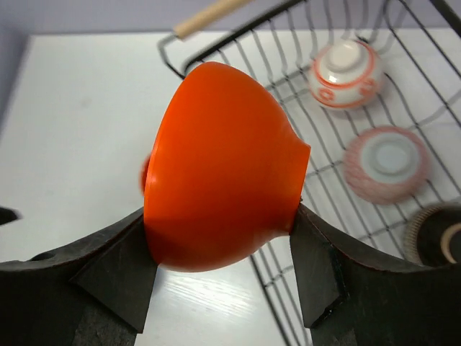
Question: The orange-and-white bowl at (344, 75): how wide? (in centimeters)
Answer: 10.4

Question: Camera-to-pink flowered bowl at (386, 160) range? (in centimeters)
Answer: 36.6

